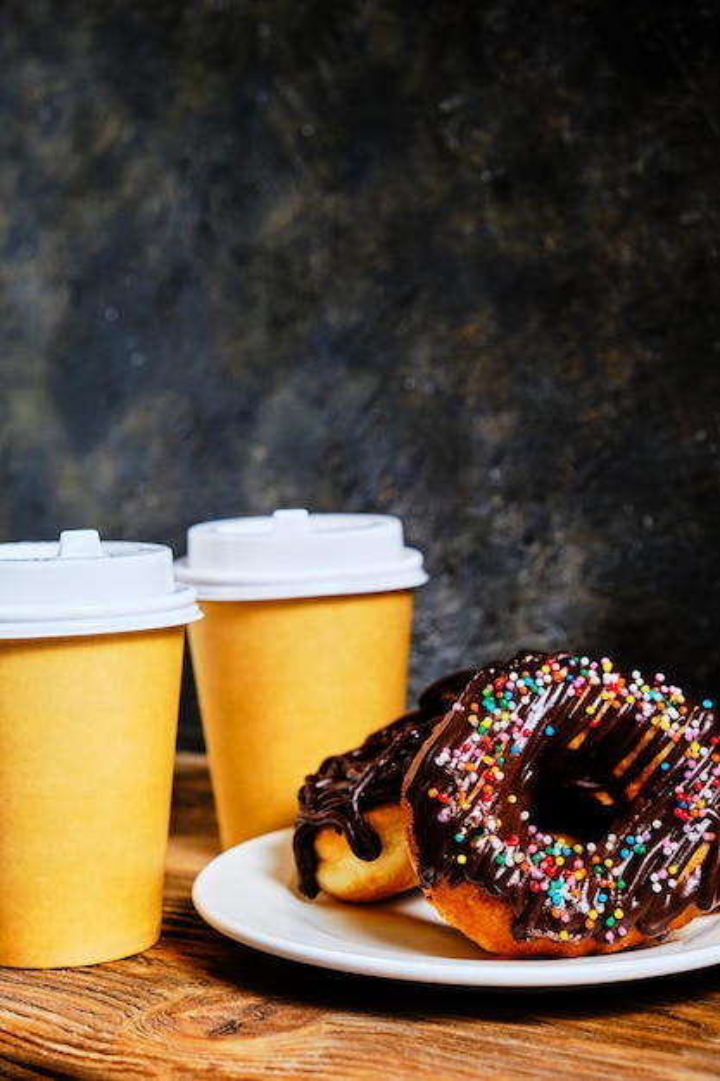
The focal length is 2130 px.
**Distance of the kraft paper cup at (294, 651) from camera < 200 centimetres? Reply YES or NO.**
YES

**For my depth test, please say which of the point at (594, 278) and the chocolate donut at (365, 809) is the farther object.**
point at (594, 278)

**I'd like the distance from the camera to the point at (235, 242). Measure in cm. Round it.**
94

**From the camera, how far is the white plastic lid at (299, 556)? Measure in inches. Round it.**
29

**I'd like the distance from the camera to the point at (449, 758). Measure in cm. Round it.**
62

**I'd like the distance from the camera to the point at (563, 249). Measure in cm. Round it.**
87

